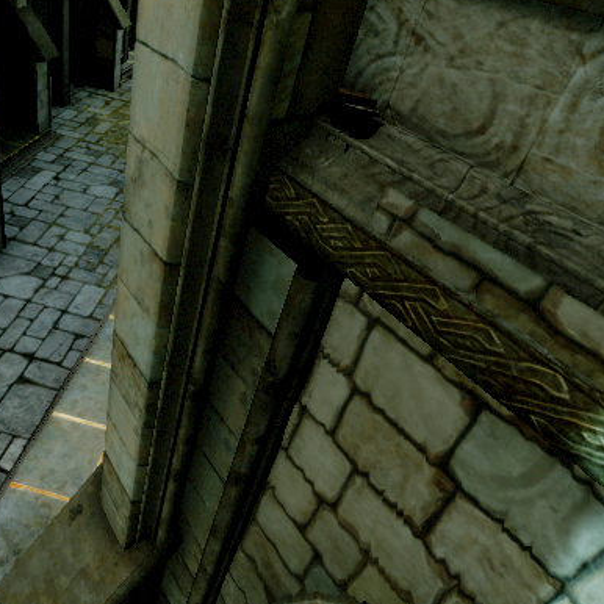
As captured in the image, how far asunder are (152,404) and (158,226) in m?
0.95

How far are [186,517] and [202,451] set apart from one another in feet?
2.08

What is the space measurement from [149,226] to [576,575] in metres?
1.63

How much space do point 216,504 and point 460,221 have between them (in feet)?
6.40

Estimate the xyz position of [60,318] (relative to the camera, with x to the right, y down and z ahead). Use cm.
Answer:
(-444, 30, 866)

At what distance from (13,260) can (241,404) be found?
9.26 meters

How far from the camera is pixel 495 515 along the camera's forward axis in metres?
1.50

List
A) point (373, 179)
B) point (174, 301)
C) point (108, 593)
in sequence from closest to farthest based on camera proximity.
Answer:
point (373, 179), point (174, 301), point (108, 593)

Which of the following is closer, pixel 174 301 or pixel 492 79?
pixel 492 79

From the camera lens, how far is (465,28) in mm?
1390

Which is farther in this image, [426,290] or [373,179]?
[373,179]

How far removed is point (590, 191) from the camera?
1.30m

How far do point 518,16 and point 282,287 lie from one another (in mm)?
1039

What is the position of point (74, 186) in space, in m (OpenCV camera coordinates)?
(-5.98, -3.02, 12.19)

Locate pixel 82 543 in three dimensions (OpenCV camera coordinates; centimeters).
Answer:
(-149, 161, 330)

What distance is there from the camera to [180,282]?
6.18 feet

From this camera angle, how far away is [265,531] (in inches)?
96.8

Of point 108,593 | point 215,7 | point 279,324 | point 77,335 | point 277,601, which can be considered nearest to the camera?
point 215,7

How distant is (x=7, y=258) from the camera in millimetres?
9418

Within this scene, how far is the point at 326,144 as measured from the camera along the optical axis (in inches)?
67.8

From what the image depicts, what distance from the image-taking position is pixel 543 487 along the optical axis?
138cm

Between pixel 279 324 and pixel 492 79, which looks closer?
pixel 492 79

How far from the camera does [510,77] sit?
1348 mm
